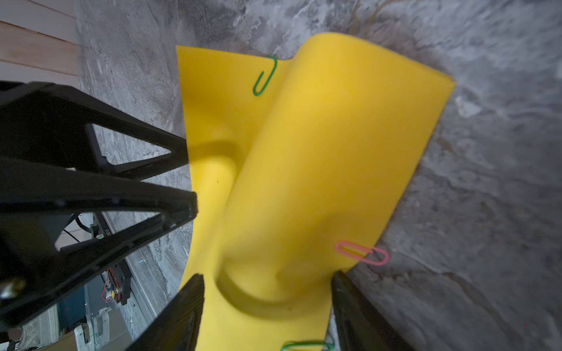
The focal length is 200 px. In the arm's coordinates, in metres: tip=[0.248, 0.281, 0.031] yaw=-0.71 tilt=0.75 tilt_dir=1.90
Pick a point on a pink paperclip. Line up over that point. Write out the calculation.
Pink paperclip: pixel (342, 243)
Where the gripper would land: (295, 264)
Offset right in the picture ~ 0.026 m
Offset up in the picture ~ 0.021 m
Picture right, in the arm's axes = (cos(yaw), sin(yaw)) = (cos(-0.71), sin(-0.71)) = (0.758, -0.652)
Picture up, in the arm's axes = (-sin(yaw), cos(yaw)) = (0.652, 0.758)
Move = offset right * picture right + offset up * picture up = 0.026 * (0.758, -0.652) + 0.021 * (0.652, 0.758) = (0.033, -0.001) m
New position = tip + move = (0.248, 0.281) + (0.033, -0.001) = (0.281, 0.280) m
Length of the move = sqrt(0.033**2 + (-0.001)**2) = 0.033 m
Lined up before moving (within 0.02 m)? 0.033 >= 0.02, so no
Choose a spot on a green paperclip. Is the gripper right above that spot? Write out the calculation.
Green paperclip: pixel (254, 91)
Where the gripper would land: (295, 264)
Offset right in the picture ~ -0.026 m
Offset up in the picture ~ 0.092 m
Picture right, in the arm's axes = (cos(yaw), sin(yaw)) = (cos(-0.71), sin(-0.71)) = (0.758, -0.652)
Picture up, in the arm's axes = (-sin(yaw), cos(yaw)) = (0.652, 0.758)
Move = offset right * picture right + offset up * picture up = -0.026 * (0.758, -0.652) + 0.092 * (0.652, 0.758) = (0.040, 0.087) m
New position = tip + move = (0.248, 0.281) + (0.040, 0.087) = (0.288, 0.368) m
Length of the move = sqrt(0.040**2 + 0.087**2) = 0.096 m
Lined up (within 0.02 m)? 0.096 >= 0.02, so no
